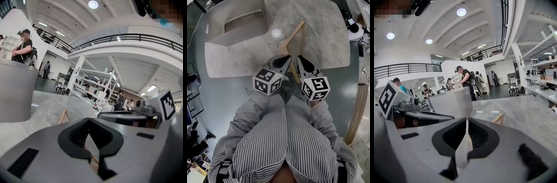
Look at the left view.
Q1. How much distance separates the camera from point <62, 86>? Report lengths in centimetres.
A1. Approximately 216.0 centimetres.

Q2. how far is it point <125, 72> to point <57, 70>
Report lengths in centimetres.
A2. Just about 579.6 centimetres.

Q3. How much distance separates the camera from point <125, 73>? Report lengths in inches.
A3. 121.9 inches.

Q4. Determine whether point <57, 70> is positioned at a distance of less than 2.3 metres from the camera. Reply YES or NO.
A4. NO.

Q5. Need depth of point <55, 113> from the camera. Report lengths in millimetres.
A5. Its depth is about 303 millimetres.

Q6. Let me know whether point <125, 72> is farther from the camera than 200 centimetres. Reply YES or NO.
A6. YES.

